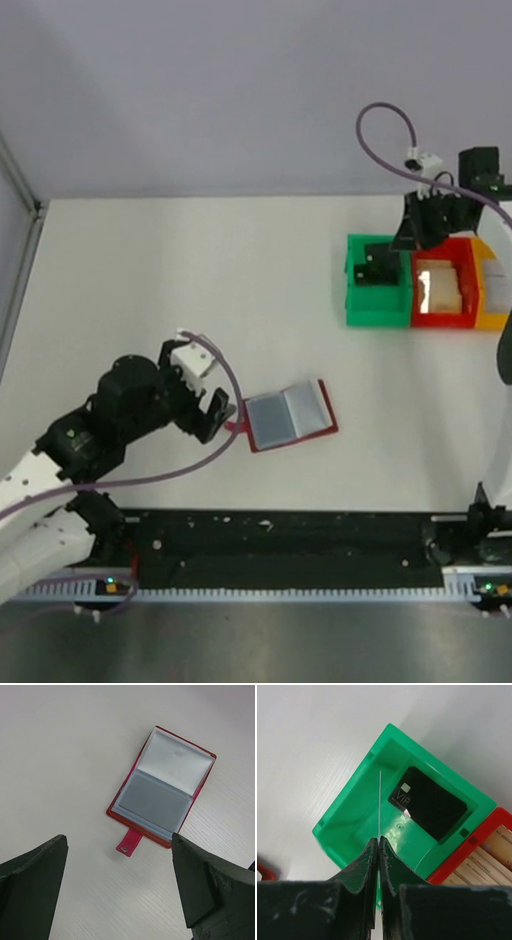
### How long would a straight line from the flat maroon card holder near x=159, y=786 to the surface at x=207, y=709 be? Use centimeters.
16.3 cm.

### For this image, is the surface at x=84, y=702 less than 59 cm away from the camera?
Yep.

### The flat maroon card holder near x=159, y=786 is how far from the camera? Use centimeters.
30.0 cm.

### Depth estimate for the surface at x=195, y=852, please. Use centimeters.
10.7 cm.

